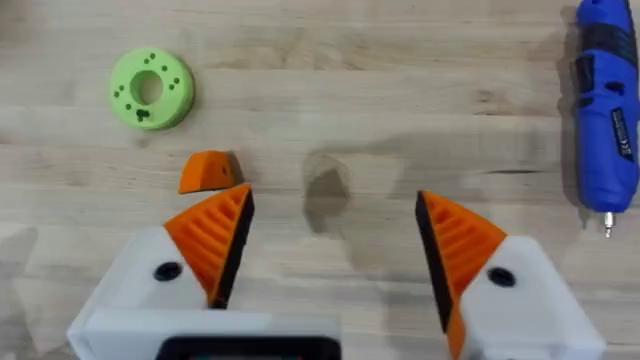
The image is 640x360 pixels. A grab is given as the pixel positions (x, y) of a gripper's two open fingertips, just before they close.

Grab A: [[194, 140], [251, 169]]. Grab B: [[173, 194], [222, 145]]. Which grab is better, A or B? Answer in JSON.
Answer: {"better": "B", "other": "misses"}

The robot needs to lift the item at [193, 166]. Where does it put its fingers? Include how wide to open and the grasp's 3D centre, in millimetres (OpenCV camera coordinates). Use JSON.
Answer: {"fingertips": [[173, 161], [226, 190]], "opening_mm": 58, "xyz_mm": [-119, 1, 349]}

